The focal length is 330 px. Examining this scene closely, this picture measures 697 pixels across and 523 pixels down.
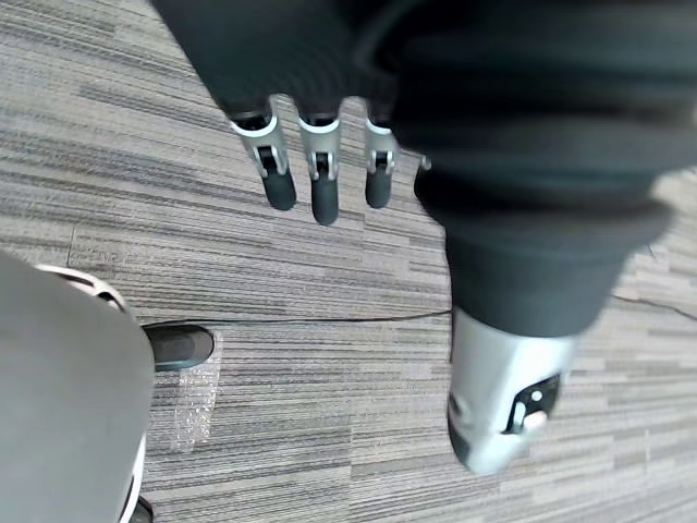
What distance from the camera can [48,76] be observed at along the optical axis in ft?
1.61

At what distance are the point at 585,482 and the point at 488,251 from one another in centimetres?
105.5

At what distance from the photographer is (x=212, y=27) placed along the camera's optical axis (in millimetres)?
66

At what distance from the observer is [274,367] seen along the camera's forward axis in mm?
568

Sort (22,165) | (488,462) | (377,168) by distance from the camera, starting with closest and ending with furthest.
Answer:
1. (488,462)
2. (377,168)
3. (22,165)

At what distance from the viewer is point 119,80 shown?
52.7 cm

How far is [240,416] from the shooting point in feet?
1.78

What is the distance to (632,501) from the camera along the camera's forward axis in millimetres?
868

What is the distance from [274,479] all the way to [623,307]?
3.312ft

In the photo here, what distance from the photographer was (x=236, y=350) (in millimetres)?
549

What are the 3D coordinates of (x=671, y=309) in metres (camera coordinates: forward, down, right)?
(1.048, 0.125, 1.000)

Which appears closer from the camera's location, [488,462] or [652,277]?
[488,462]

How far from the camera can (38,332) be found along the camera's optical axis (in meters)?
0.14

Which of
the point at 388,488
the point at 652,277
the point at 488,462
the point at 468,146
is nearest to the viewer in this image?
the point at 468,146

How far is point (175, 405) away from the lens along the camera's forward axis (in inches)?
20.03

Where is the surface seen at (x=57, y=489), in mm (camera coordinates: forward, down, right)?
(148, 100, -137)

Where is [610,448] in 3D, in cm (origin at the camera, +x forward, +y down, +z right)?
(85.7, 46.3, 65.9)

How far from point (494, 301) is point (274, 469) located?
23.77 inches

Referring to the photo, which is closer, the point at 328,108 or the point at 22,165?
the point at 328,108

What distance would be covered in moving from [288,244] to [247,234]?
0.07 meters

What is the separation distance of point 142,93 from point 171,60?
8.0 centimetres

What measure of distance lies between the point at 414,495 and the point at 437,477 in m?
0.06
